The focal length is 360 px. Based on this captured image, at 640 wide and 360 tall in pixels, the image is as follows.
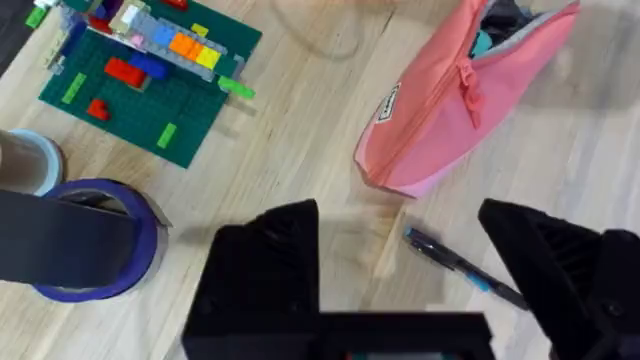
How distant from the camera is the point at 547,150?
0.372m

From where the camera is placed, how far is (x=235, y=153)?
35.4cm

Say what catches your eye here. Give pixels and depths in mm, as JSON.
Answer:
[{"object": "bag", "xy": [440, 111], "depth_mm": 285}]

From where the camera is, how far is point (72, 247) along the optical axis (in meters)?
0.216

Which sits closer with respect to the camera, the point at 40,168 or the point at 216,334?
the point at 216,334

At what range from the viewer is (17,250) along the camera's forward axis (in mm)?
202

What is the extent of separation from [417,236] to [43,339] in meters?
0.341

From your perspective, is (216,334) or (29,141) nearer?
(216,334)

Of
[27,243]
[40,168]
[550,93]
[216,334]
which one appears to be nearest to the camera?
[216,334]

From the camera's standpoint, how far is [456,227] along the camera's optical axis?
1.155 ft

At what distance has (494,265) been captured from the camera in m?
0.347

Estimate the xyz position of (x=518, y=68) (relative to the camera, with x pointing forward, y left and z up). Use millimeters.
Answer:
(307, -170, 97)

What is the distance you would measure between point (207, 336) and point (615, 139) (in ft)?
1.477

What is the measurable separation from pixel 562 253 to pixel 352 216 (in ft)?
0.753

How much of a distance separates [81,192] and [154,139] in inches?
3.26

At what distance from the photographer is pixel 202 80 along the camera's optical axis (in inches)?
14.25

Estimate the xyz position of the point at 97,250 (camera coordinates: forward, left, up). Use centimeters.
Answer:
(22.9, 13.8, -4.2)

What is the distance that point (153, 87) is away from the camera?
35.7 cm
